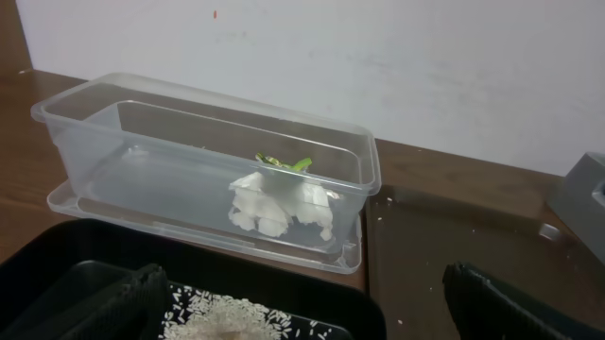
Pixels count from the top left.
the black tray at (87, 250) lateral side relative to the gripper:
left
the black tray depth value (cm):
26.0
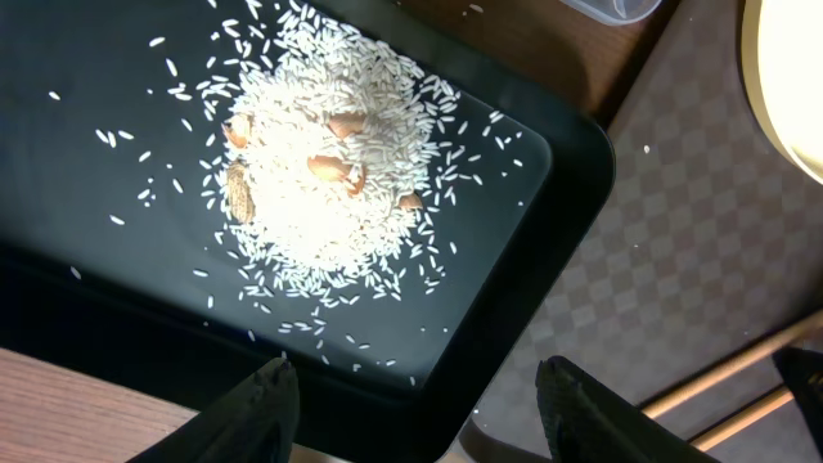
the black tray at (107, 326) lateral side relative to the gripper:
left
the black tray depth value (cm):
19.3
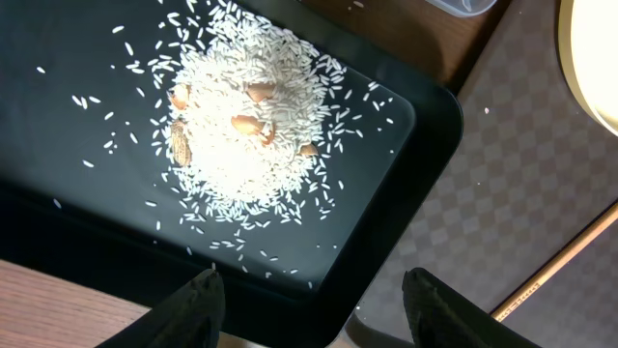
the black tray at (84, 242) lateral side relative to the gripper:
left
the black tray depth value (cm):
19.5
